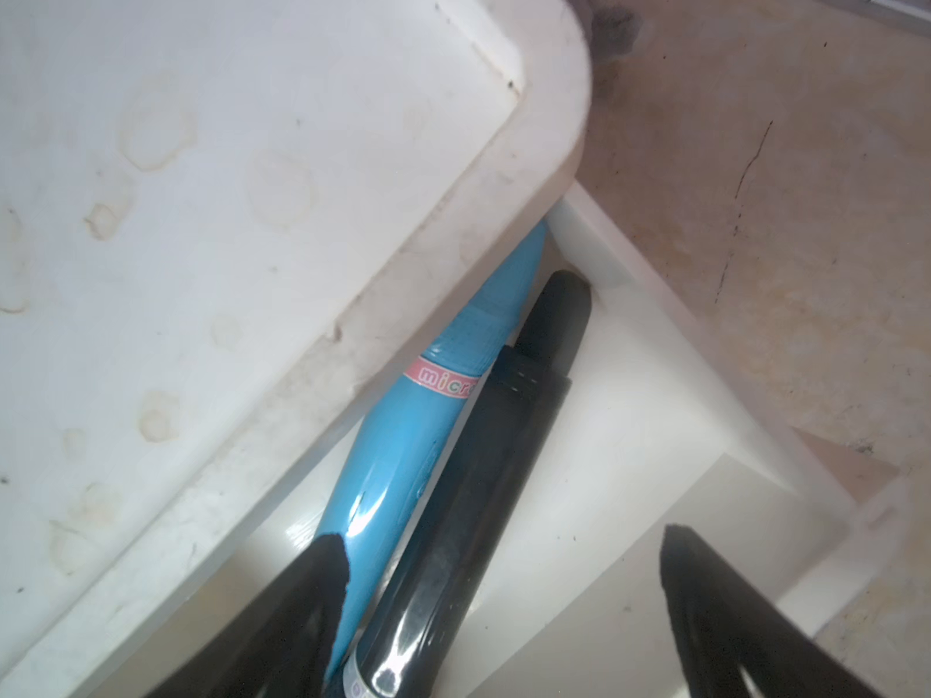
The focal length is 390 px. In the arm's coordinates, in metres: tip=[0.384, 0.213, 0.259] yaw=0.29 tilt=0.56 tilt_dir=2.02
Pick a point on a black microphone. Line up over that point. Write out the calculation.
Black microphone: pixel (482, 484)
Where the gripper would land: (516, 497)
Offset right in the picture ≈ -0.012 m
Offset up in the picture ≈ 0.006 m
Picture right, in the arm's axes = (cos(yaw), sin(yaw)) = (cos(0.29), sin(0.29)) = (0.958, 0.286)
Picture up, in the arm's axes = (-sin(yaw), cos(yaw)) = (-0.286, 0.958)
Move = offset right × picture right + offset up × picture up = -0.012 × (0.958, 0.286) + 0.006 × (-0.286, 0.958) = (-0.013, 0.002) m
Target = tip + move = (0.384, 0.213) + (-0.013, 0.002) = (0.371, 0.215) m
Length of the move = √((-0.013)² + 0.002²) = 0.013 m
Lined up before moving (within 0.02 m)? 0.013 < 0.02, so yes
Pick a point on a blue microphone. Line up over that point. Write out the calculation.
Blue microphone: pixel (409, 434)
Where the gripper would land: (516, 497)
Offset right in the picture ≈ -0.038 m
Offset up in the picture ≈ 0.024 m
Picture right, in the arm's axes = (cos(yaw), sin(yaw)) = (cos(0.29), sin(0.29)) = (0.958, 0.286)
Picture up, in the arm's axes = (-sin(yaw), cos(yaw)) = (-0.286, 0.958)
Move = offset right × picture right + offset up × picture up = -0.038 × (0.958, 0.286) + 0.024 × (-0.286, 0.958) = (-0.043, 0.012) m
Target = tip + move = (0.384, 0.213) + (-0.043, 0.012) = (0.341, 0.225) m
Length of the move = √((-0.043)² + 0.012²) = 0.045 m
Lined up before moving (within 0.02 m)? 0.045 ≥ 0.02, so no
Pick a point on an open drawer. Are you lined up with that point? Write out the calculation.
Open drawer: pixel (633, 423)
Where the gripper would land: (516, 497)
Offset right in the picture ≈ 0.050 m
Offset up in the picture ≈ 0.026 m
Picture right, in the arm's axes = (cos(yaw), sin(yaw)) = (cos(0.29), sin(0.29)) = (0.958, 0.286)
Picture up, in the arm's axes = (-sin(yaw), cos(yaw)) = (-0.286, 0.958)
Move = offset right × picture right + offset up × picture up = 0.050 × (0.958, 0.286) + 0.026 × (-0.286, 0.958) = (0.040, 0.039) m
Target = tip + move = (0.384, 0.213) + (0.040, 0.039) = (0.424, 0.252) m
Length of the move = √(0.040² + 0.039²) = 0.056 m
Lined up (within 0.02 m)? 0.056 ≥ 0.02, so no
